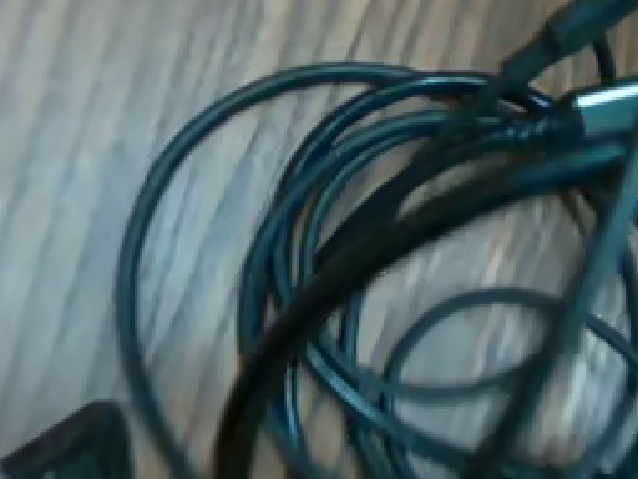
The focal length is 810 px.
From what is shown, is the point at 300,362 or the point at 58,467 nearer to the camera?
the point at 58,467

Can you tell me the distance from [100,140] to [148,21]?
0.030 metres

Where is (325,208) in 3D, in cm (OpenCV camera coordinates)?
(0.2, -0.7, 18.5)

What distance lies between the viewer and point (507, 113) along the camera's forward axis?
0.621 ft

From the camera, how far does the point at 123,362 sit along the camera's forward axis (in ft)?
0.596

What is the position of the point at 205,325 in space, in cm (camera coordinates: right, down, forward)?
(-2.4, 1.8, 18.4)

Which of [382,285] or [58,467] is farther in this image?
[382,285]

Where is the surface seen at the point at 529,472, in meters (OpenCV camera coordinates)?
(0.048, 0.052, 0.182)

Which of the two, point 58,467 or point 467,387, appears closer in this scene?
point 58,467

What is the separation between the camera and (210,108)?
18.8 cm

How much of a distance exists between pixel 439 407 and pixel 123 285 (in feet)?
0.245

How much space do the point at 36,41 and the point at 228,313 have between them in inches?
2.96

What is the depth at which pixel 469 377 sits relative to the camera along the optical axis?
0.612ft

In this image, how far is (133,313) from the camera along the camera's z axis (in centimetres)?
18.2

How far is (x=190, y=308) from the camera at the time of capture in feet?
0.605

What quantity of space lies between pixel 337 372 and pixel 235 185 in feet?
0.157

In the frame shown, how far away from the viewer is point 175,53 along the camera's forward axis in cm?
19.1

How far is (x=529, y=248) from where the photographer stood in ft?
0.626

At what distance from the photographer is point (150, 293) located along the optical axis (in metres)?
0.184

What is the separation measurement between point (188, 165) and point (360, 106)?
0.136 ft
